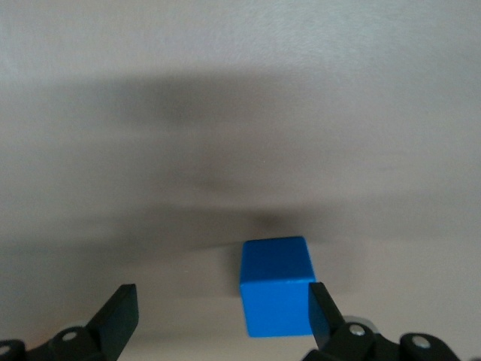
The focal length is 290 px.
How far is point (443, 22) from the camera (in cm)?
16.8
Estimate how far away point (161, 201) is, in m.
0.221
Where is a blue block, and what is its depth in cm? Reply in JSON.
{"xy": [276, 268], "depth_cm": 19.5}
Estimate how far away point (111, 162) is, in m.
0.210
